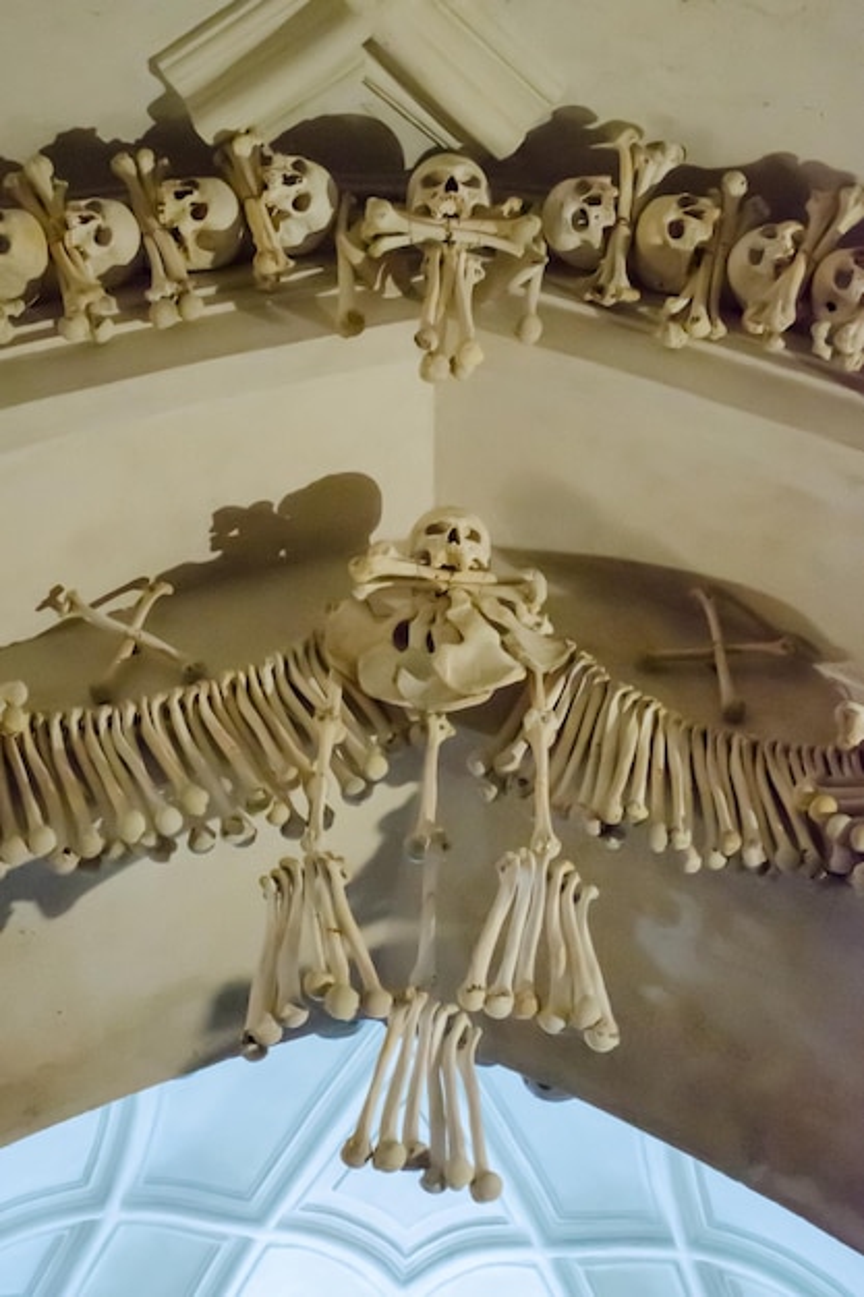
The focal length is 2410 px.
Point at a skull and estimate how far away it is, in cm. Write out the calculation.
Position in the image: (672, 239)
Edges: (649, 286), (695, 195)
Size in the image = √((695 - 649)² + (286 - 195)²) = 102 px
Physical size ≈ 18.4 cm
Distance from the camera = focal length × physical size / size in the image = 2410 × 18.4 / 102 = 434.7 cm
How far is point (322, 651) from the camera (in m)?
4.350
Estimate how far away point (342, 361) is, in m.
4.488
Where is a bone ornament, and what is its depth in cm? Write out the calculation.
Position in the image: (446, 257)
Edges: (369, 199), (539, 330)
Size in the image = √((539 - 369)² + (330 - 199)²) = 215 px
Physical size ≈ 38.2 cm
Distance from the camera = focal length × physical size / size in the image = 2410 × 38.2 / 215 = 428.2 cm
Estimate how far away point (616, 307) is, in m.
4.471
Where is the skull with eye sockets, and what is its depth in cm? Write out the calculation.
Position in the image: (448, 187)
Edges: (409, 189), (487, 183)
Size in the image = √((487 - 409)² + (189 - 183)²) = 78 px
Physical size ≈ 14.2 cm
Distance from the camera = focal length × physical size / size in the image = 2410 × 14.2 / 78 = 438.7 cm
